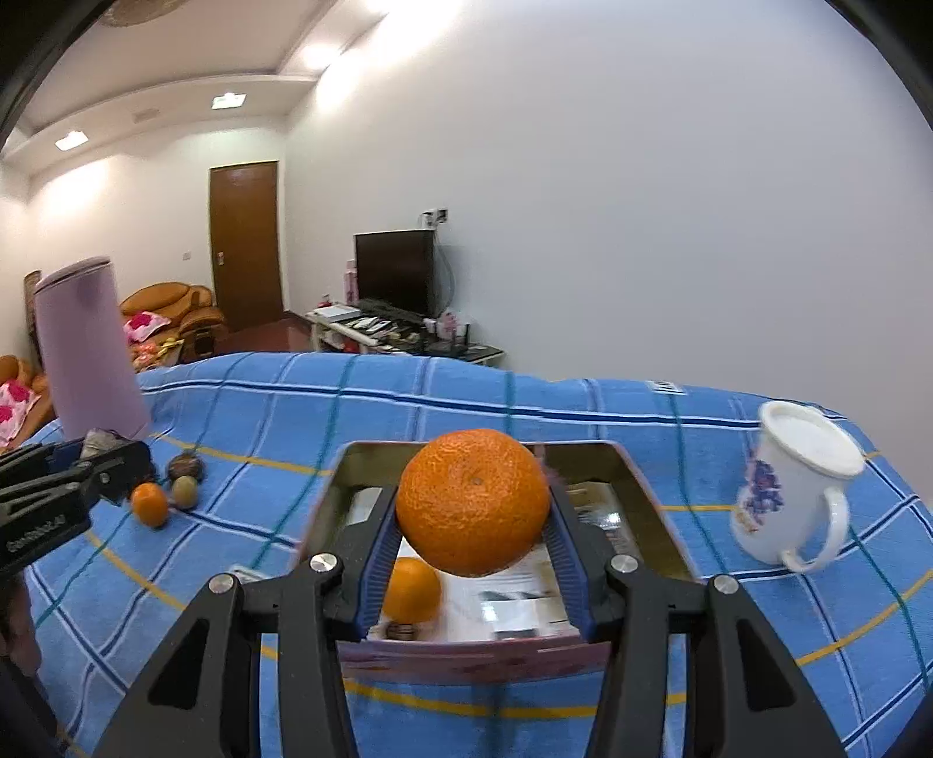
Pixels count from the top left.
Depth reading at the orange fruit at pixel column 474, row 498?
~94 mm.
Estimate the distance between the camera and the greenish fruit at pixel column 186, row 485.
~220 mm.
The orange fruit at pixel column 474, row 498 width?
~45 mm.
